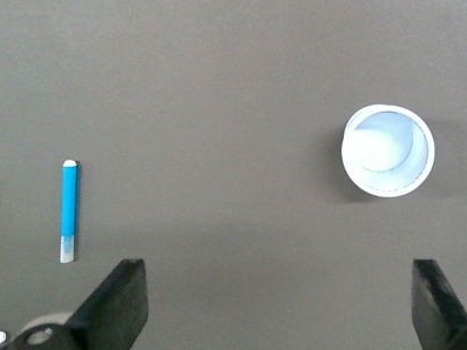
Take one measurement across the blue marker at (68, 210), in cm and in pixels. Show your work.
Actual span ≈ 13.5 cm
Opposite edges: (67, 262), (70, 160)
Apparent span = √((70 - 67)² + (262 - 160)²) = 102 px
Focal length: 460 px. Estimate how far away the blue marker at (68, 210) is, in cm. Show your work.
Depth = focal length × actual span / apparent span = 460 × 13.5 / 102 = 60.9 cm
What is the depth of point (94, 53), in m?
0.56
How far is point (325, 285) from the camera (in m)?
0.56
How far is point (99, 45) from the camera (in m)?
0.56
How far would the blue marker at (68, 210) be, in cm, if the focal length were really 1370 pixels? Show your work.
Depth = focal length × actual span / apparent span = 1370 × 13.5 / 102 = 181.3 cm
